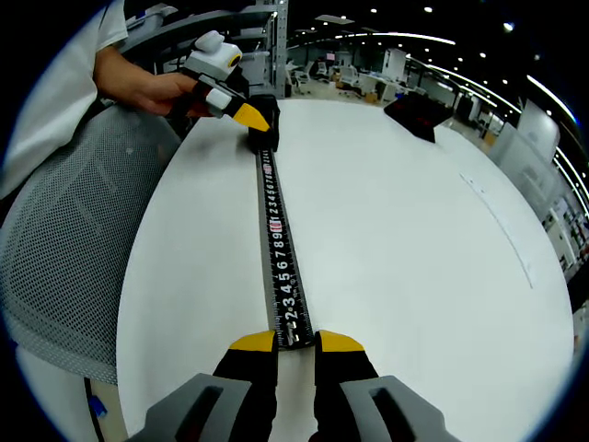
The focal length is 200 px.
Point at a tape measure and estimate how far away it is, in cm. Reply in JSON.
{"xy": [282, 283], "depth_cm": 14.1}
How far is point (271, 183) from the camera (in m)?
0.217
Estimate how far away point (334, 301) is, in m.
0.145
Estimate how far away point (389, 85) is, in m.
3.148
